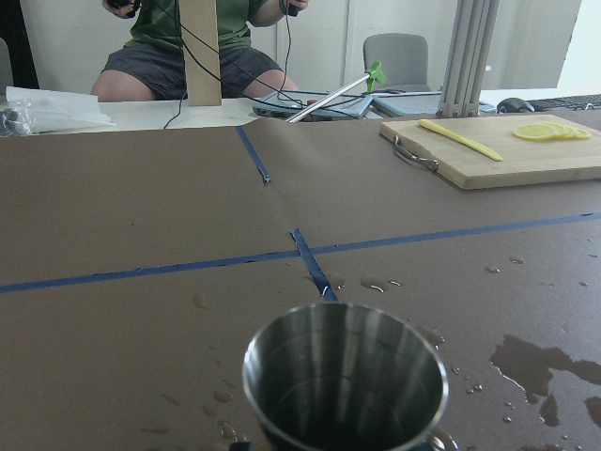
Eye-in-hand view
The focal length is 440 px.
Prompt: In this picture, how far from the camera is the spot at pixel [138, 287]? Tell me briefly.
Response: 320 mm or so.

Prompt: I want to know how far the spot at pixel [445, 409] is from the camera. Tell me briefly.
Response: Close to 232 mm.

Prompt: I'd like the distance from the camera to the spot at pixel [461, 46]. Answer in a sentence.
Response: It's roughly 724 mm from the lens.

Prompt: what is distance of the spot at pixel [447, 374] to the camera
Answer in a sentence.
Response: The spot at pixel [447, 374] sits about 254 mm away.

